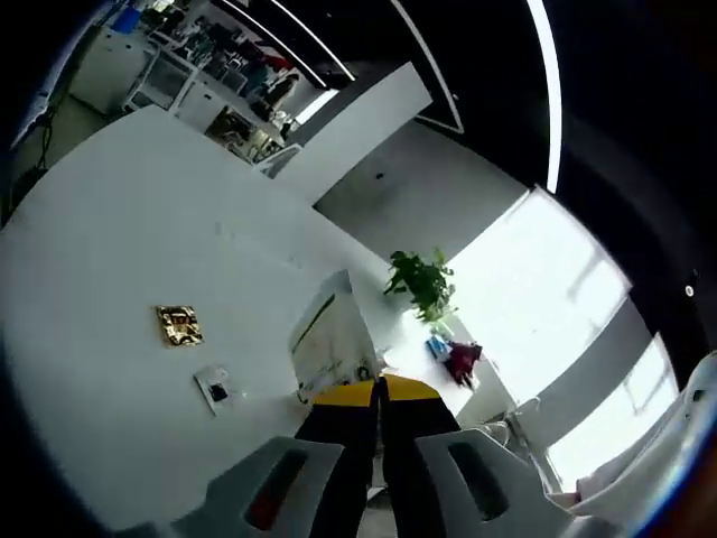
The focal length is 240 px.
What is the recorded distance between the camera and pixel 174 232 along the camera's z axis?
0.342m

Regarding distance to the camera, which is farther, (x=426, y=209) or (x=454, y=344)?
(x=426, y=209)

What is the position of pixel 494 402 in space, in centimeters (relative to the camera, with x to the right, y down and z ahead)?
(128.2, 130.8, 178.3)

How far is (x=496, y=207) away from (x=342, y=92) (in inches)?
96.65

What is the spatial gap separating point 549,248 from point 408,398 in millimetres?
2824

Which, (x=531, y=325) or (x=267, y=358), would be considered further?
(x=531, y=325)

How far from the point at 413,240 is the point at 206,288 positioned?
2.716 m

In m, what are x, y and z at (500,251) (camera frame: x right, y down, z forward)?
(1.527, -0.192, 2.328)

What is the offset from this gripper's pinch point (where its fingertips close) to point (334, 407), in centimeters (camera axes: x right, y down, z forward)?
(-0.9, 0.6, -4.0)

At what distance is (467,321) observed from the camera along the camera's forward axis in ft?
7.609

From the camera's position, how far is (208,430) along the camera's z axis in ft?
0.614

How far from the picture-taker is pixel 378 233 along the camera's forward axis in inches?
124.63

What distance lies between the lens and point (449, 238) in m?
2.654

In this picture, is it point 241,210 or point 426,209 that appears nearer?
point 241,210

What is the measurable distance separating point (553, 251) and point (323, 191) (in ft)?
9.888

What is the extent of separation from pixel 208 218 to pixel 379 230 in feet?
9.171

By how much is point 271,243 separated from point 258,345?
355mm

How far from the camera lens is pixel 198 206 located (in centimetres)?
45.2

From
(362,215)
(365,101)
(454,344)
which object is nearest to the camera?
(454,344)

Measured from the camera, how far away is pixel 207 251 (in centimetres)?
40.0

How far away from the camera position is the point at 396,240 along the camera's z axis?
300.7cm

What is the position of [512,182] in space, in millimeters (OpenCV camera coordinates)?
(1876, -1089, 2408)

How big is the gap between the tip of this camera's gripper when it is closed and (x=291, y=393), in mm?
289

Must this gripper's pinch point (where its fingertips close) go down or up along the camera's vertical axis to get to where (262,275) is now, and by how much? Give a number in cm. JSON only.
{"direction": "up", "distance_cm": 3.6}

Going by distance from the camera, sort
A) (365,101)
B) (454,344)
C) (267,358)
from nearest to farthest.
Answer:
(267,358), (454,344), (365,101)

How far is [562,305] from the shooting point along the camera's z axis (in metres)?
1.780

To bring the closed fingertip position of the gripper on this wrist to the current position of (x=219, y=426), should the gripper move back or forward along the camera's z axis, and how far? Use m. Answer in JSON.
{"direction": "forward", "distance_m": 0.079}
